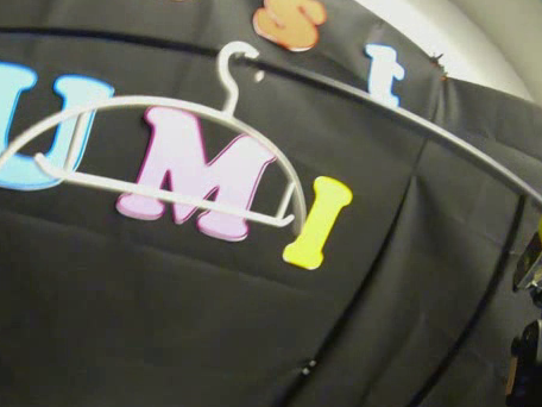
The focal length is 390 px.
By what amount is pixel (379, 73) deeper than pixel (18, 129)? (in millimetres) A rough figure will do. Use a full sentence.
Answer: Pixel (379, 73) is farther from the camera than pixel (18, 129) by 350 millimeters.
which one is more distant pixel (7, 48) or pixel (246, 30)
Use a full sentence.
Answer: Ranking pixel (7, 48) and pixel (246, 30) by depth, the farther comes out as pixel (246, 30).
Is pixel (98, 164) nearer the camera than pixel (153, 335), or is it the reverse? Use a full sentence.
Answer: Depth-wise, of pixel (98, 164) and pixel (153, 335), the nearer is pixel (98, 164).
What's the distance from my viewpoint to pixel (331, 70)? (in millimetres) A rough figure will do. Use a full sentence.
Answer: Pixel (331, 70) is at a depth of 987 millimeters.
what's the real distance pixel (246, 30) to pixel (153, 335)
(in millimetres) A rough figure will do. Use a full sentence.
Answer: The distance from pixel (246, 30) to pixel (153, 335) is 916 millimeters.
